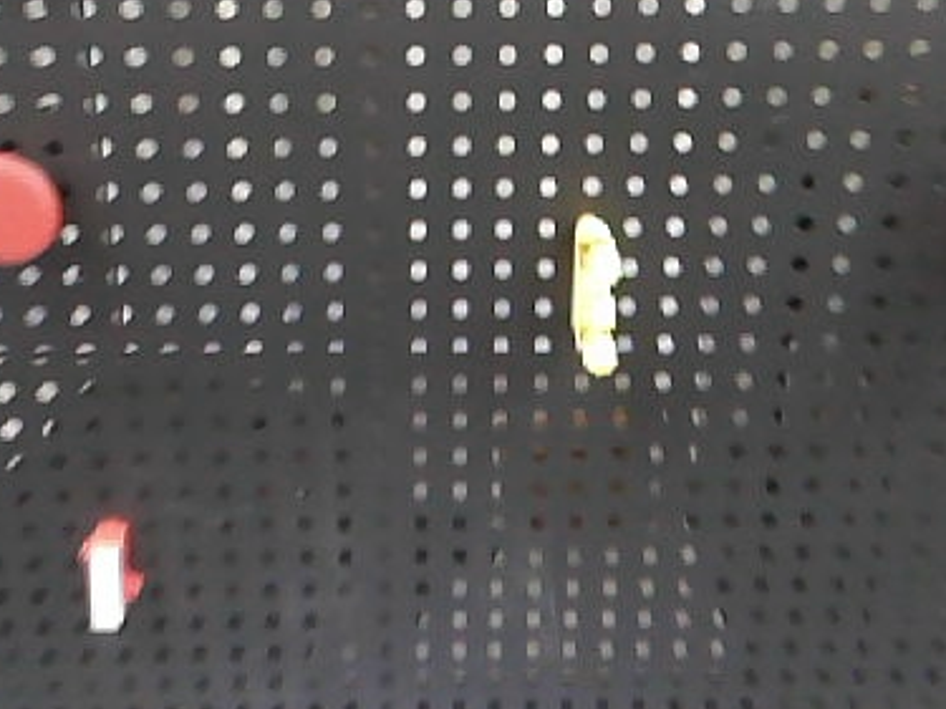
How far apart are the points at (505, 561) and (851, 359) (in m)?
0.161
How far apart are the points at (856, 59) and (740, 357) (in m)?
0.116
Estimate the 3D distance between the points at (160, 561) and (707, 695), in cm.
24.6
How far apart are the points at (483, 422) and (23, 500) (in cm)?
18.9
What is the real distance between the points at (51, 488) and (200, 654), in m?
0.099
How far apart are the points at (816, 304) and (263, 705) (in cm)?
29.1
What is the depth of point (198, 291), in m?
0.463
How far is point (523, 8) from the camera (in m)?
0.422
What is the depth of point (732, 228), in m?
0.458
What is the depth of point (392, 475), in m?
0.504
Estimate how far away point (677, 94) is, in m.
0.437
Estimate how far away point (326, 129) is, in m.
0.439
